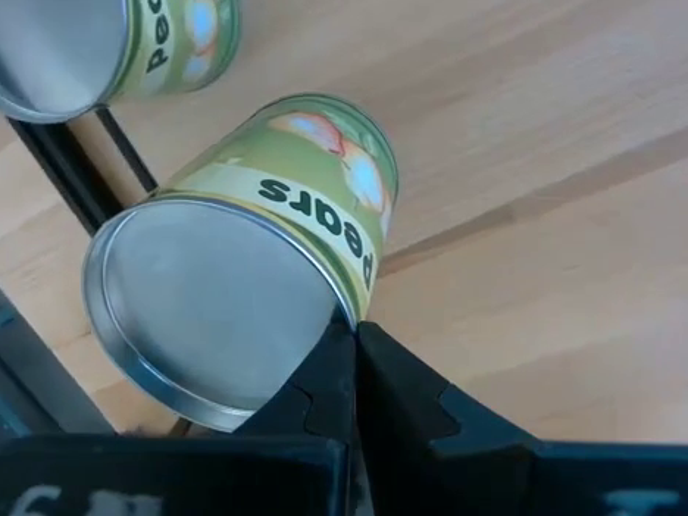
Q1. how far is it the surface at (425, 124) to the surface at (532, 81)
A1. 4.8cm

Q2. Give me the depth of the surface at (624, 437).
A2. 34.1cm

Q3. Guess how far the surface at (532, 81) is from the lens.
A3. 21.2cm

